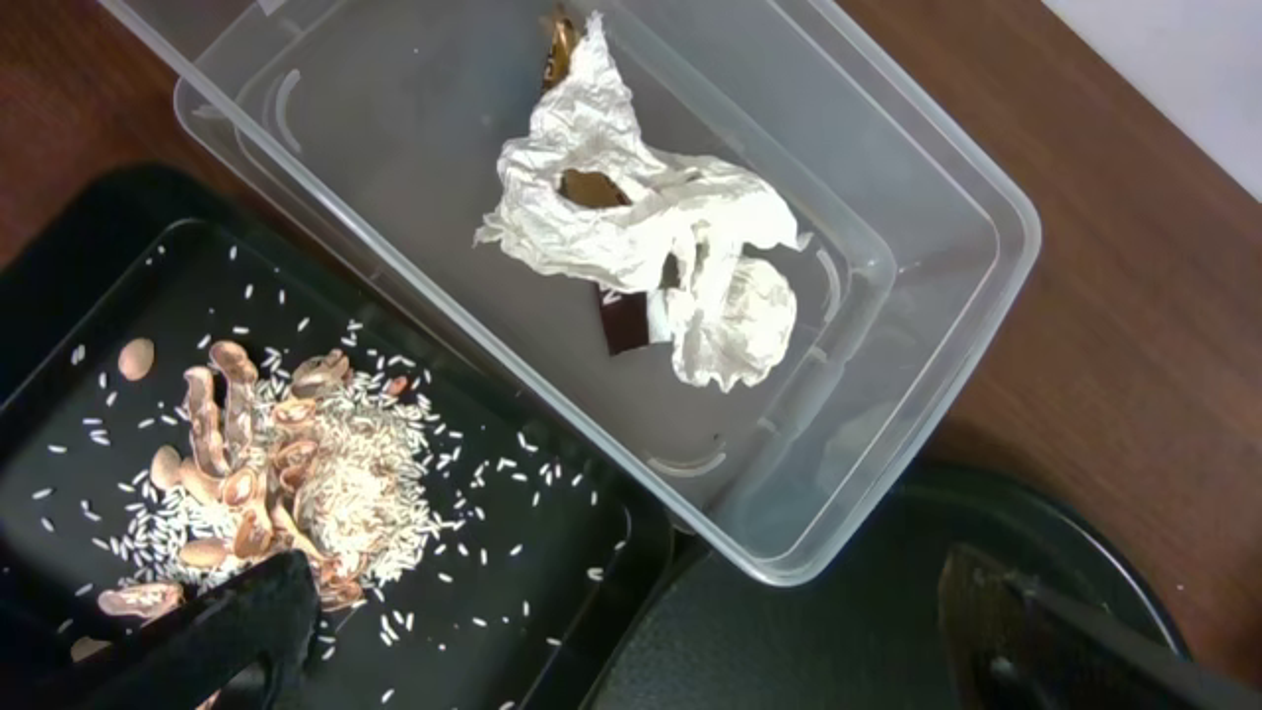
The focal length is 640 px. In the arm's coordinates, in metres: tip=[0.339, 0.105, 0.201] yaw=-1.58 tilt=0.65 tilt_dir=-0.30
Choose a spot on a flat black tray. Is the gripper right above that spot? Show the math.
Flat black tray: pixel (515, 533)
Where the gripper would land: (535, 498)
Error right in the picture ≈ -0.009 m
Error up in the picture ≈ -0.016 m
Picture right, in the arm's axes = (cos(yaw), sin(yaw)) = (cos(-1.58), sin(-1.58)) = (-0.009, -1.000)
Picture up, in the arm's axes = (-sin(yaw), cos(yaw)) = (1.000, -0.009)
Move = error right · picture right + error up · picture up = -0.009 · (-0.009, -1.000) + (-0.016) · (1.000, -0.009) = (-0.016, 0.009) m
Target = tip + move = (0.339, 0.105) + (-0.016, 0.009) = (0.323, 0.114) m
Distance to move = √((-0.016)² + 0.009²) = 0.018 m
Lined up (within 0.02 m)? 0.018 < 0.02, so yes
